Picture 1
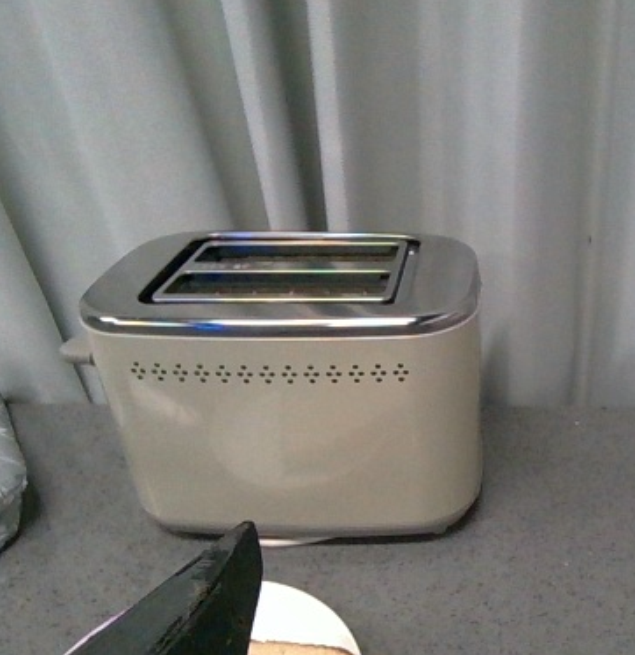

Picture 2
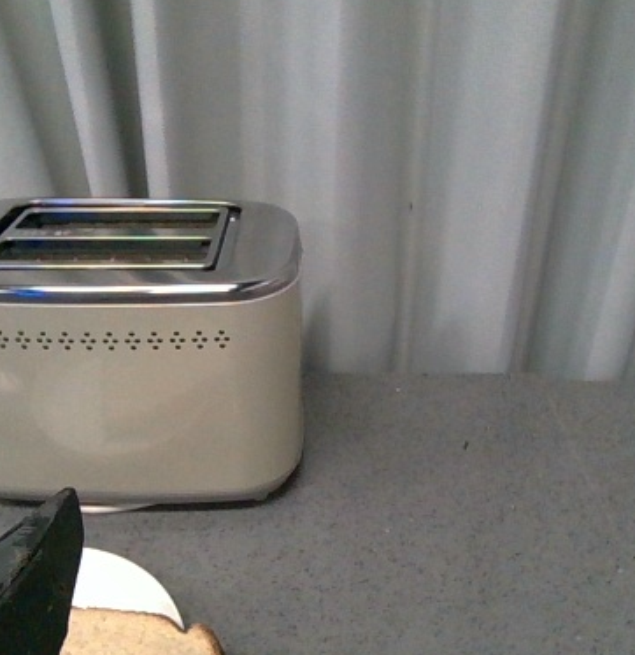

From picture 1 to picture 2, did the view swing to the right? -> yes
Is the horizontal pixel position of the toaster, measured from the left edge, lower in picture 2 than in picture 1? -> yes
